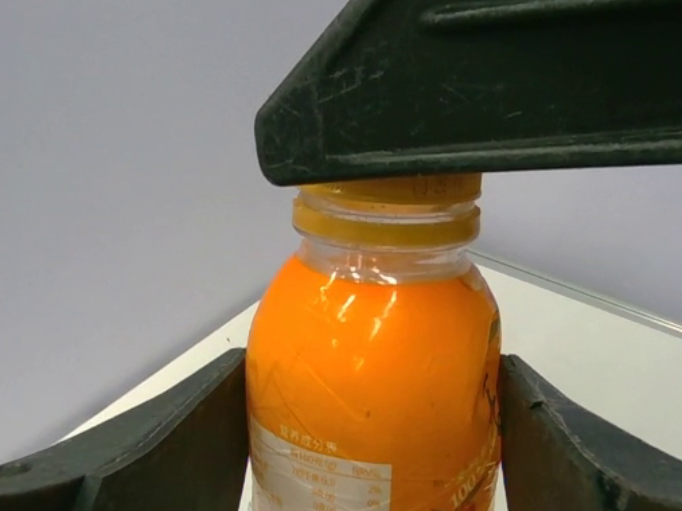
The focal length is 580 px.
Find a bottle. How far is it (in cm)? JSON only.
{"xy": [373, 336], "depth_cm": 11.0}
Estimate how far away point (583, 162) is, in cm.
9.2
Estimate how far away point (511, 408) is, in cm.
12.3
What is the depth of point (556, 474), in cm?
9.0
